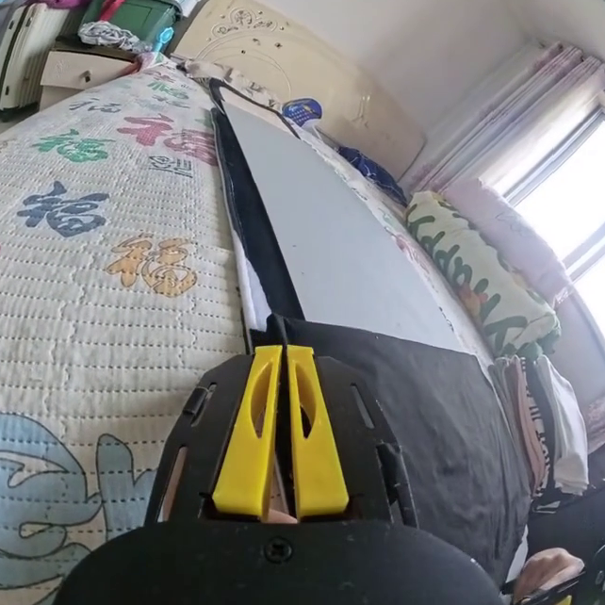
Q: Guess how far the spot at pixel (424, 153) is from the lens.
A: 3.35 meters.
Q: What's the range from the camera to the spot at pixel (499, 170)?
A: 2.49 meters.
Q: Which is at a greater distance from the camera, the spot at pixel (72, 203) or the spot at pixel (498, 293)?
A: The spot at pixel (498, 293).
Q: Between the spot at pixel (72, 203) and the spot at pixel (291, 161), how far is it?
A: 0.98 meters.
